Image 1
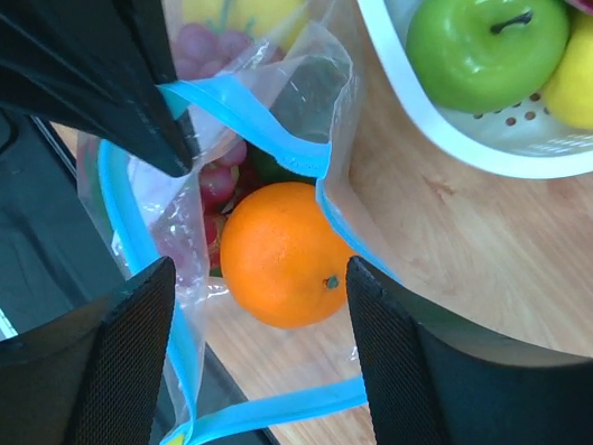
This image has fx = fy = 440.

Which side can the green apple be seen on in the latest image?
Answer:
right
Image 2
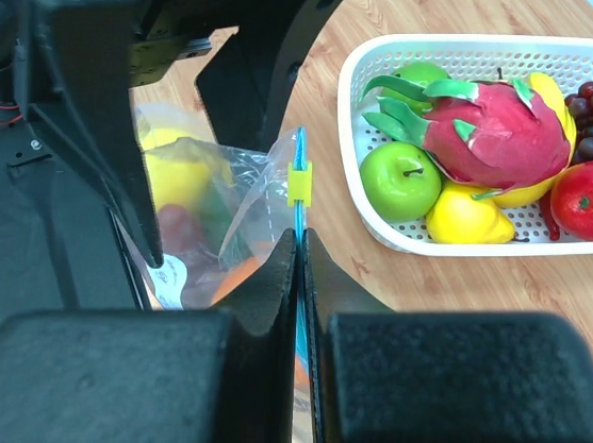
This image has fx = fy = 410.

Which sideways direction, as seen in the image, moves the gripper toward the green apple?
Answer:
right
